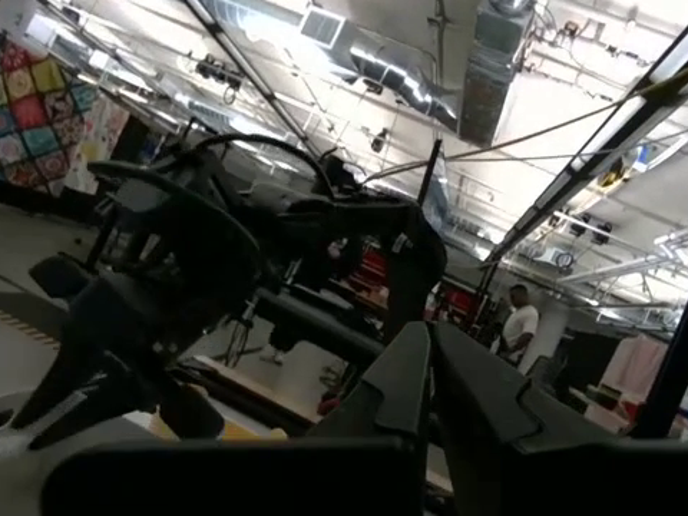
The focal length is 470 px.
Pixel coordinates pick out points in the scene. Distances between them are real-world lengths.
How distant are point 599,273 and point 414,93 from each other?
2.79m

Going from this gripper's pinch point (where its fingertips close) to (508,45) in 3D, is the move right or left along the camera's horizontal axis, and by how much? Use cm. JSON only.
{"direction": "right", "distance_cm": 99.5}

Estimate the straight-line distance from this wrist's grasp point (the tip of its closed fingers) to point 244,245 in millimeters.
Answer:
298

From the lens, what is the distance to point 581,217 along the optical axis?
4746mm

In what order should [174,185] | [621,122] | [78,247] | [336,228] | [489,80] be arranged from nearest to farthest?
[174,185]
[336,228]
[621,122]
[489,80]
[78,247]

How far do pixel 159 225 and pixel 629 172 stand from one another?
4.38 metres

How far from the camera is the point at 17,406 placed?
41.5cm

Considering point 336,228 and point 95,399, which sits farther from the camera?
point 336,228

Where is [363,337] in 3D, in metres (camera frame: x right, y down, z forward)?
(0.050, 0.195, 1.138)

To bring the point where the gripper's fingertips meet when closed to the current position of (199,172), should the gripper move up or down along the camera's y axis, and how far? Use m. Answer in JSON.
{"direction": "up", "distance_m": 0.083}

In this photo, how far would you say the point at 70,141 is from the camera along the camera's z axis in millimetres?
5316

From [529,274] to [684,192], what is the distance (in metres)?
1.65

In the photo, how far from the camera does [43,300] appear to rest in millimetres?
3363

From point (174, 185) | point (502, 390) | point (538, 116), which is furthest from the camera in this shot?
point (538, 116)

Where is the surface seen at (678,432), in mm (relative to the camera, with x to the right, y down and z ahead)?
(1623, 847, 2078)

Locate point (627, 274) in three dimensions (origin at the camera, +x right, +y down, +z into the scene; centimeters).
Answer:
(305.1, 17.8, 471.2)

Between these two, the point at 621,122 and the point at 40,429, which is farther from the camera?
the point at 621,122

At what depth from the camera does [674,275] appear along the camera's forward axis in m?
4.59

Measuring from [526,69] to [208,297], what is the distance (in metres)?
3.48

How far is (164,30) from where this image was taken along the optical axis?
522.2 centimetres

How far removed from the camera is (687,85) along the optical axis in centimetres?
179.4

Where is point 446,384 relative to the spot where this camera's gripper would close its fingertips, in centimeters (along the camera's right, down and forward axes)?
(-0.2, 0.3, -2.4)

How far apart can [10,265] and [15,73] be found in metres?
2.17

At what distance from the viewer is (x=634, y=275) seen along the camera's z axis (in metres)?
4.73

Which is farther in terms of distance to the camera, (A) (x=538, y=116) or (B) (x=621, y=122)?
(A) (x=538, y=116)

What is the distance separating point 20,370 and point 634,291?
207.00 inches

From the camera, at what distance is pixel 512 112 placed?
3715 millimetres
